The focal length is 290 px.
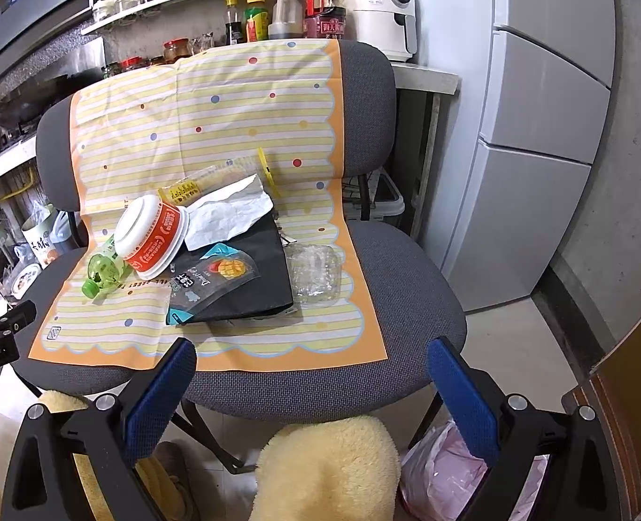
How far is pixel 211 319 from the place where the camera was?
328mm

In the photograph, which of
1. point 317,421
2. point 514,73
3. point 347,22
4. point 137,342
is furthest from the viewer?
point 347,22

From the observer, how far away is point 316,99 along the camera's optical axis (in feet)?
1.51

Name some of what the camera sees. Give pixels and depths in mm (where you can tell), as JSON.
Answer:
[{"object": "striped yellow cloth", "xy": [196, 128], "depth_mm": 444}, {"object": "fridge", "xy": [543, 128], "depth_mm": 483}, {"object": "black bag", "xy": [268, 269], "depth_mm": 404}, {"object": "dried-mango pouch", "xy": [210, 281], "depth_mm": 358}, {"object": "upturned red-and-white bowl", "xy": [151, 236], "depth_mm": 379}, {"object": "cardboard box", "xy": [632, 410]}]

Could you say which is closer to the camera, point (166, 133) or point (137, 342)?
point (137, 342)

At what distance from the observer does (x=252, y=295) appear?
366mm

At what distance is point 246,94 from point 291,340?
0.41 meters

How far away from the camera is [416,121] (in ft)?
2.37

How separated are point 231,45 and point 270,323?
0.50m

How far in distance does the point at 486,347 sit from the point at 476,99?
29.92 inches

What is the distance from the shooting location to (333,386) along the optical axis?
30.8 cm

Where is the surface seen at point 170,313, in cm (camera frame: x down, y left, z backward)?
(6.4, 18.0, -31.2)

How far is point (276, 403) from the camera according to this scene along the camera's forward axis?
29.5 cm

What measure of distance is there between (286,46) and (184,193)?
33.9 cm

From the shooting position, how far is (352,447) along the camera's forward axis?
27.6 centimetres

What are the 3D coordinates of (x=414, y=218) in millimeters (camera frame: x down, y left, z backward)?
(-124, -281, -822)

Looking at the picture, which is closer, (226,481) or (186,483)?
(186,483)

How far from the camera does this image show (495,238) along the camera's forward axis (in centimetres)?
69.9
